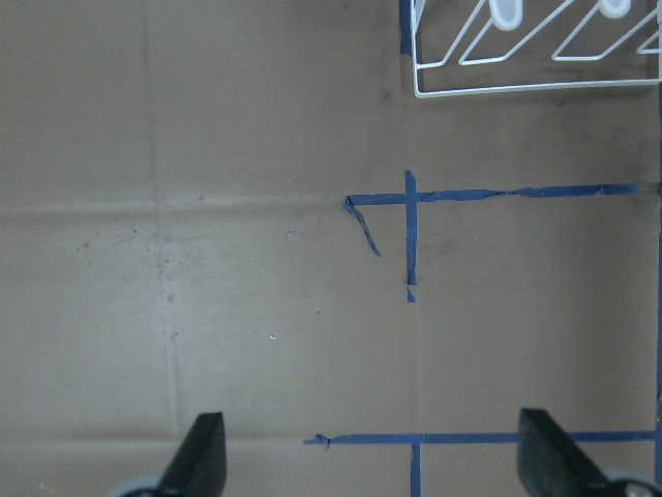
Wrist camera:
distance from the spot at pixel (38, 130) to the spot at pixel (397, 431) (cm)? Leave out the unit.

47.3

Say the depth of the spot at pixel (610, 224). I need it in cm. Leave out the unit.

45.7

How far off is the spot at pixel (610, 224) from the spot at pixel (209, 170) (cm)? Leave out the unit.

39.2

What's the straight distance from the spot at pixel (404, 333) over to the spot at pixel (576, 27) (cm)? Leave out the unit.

32.4

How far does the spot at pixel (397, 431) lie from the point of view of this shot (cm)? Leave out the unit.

48.4

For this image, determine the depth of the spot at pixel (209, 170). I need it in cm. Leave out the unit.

47.5

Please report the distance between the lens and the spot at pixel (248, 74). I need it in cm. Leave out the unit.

46.6

